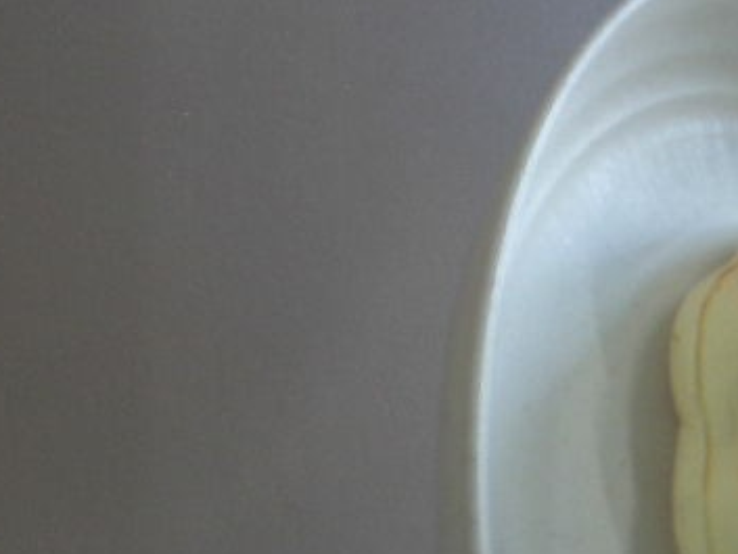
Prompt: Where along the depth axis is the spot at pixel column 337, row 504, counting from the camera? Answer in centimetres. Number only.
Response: 33.9

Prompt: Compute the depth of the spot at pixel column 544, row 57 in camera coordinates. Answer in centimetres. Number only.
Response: 40.2

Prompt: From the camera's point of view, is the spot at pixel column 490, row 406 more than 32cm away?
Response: no

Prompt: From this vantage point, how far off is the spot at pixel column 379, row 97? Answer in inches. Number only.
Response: 14.2

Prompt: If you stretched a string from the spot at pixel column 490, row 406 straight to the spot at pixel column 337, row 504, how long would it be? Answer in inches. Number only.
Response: 7.4

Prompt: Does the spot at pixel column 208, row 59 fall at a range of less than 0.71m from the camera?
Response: yes

